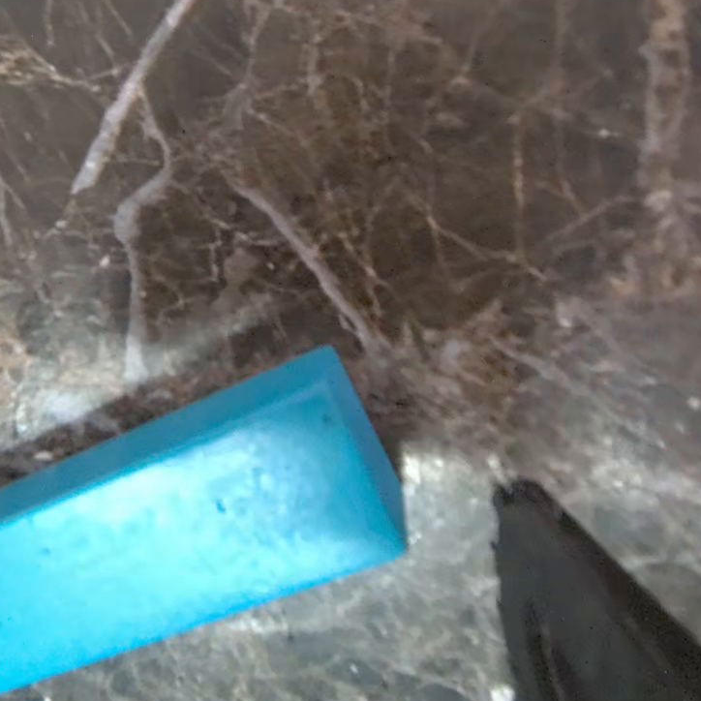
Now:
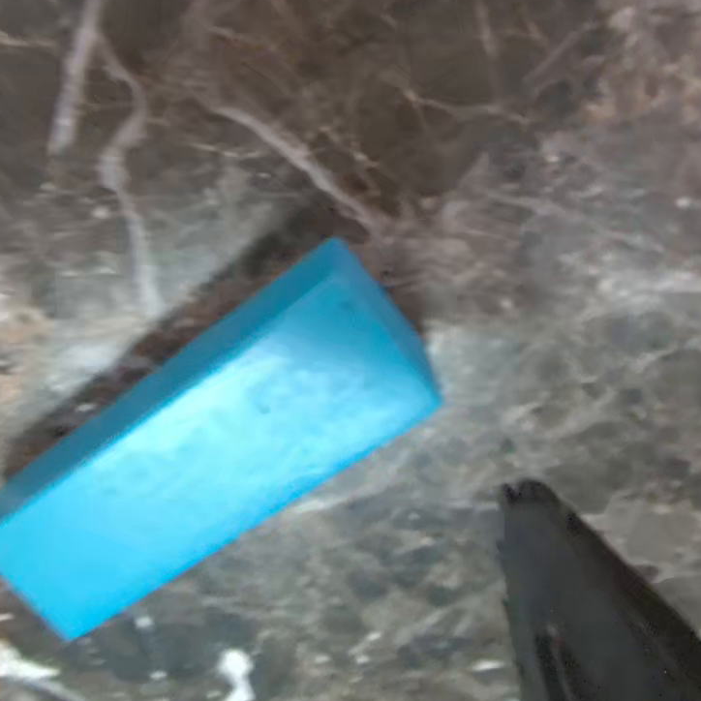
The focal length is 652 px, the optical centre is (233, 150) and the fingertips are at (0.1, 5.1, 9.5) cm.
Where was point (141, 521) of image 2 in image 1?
[71, 592]
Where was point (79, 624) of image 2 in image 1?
out of view
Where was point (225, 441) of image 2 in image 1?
[174, 530]
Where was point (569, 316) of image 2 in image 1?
[557, 493]
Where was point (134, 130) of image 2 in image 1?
[155, 189]
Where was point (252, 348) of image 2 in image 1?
[222, 438]
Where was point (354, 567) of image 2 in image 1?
out of view
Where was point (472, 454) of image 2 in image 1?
[429, 616]
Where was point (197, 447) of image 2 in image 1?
[145, 528]
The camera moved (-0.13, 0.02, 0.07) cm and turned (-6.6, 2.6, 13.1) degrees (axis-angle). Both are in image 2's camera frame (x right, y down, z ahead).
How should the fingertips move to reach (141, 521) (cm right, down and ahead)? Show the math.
Match in image 1: (71, 592)
Lens distortion: small
Corrected for the turn = (71, 592) rotated by (6.6, -2.6, -13.1) degrees = (142, 520)
Disparity in x = 142 - 141 = 1 px, too small to triangulate
Estimated depth ~ 11.7 cm
Right of the camera ~ -1.6 cm
Down from the camera ~ 6.2 cm
Offset = (right, down, depth) - fingertips = (-1.6, 6.2, 11.7) - (0.1, 5.1, 9.5) = (-1.7, 1.1, 2.2) cm
Would closing now pinch that exact spot? no
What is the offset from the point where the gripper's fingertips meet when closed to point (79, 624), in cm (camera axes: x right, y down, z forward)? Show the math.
Match in image 1: out of view, so can't triangulate
Estimated depth ~ 12.8 cm
Right of the camera ~ -3.0 cm
Down from the camera ~ 8.7 cm
Offset = (right, down, depth) - fingertips = (-3.0, 8.7, 12.8) - (0.1, 5.1, 9.5) = (-3.1, 3.6, 3.3) cm
Would closing now pinch that exact spot? no
